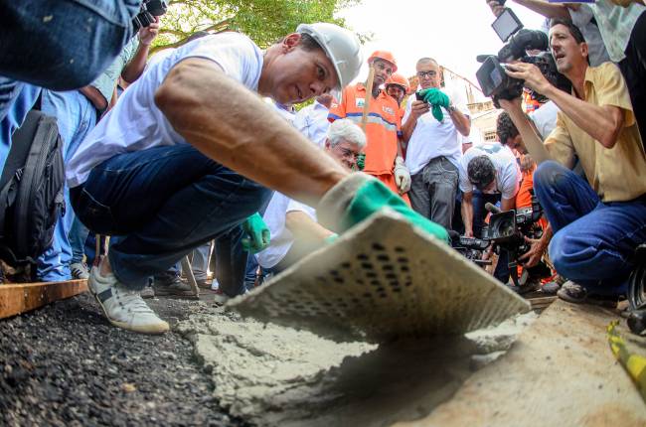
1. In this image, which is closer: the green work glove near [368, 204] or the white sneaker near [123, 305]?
Going with the green work glove.
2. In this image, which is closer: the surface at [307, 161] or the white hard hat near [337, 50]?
Going with the surface at [307, 161].
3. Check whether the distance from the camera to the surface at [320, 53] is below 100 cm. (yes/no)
no
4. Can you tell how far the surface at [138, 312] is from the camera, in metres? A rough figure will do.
That's 2.15 m.
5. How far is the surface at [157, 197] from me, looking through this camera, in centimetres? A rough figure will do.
It's 221 cm away.
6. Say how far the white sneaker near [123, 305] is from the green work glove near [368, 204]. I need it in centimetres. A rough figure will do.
About 111 cm, straight-line.
